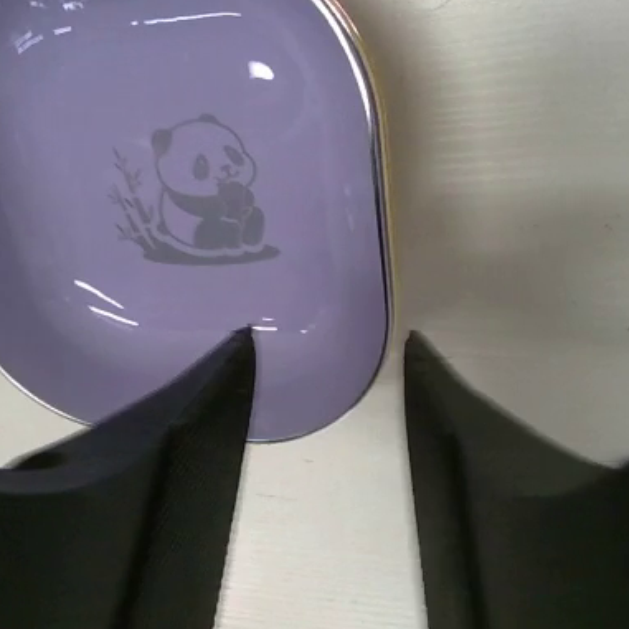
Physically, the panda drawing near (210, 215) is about 0.05 metres in length.
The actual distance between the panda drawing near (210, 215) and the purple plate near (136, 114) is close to 0.04 metres.
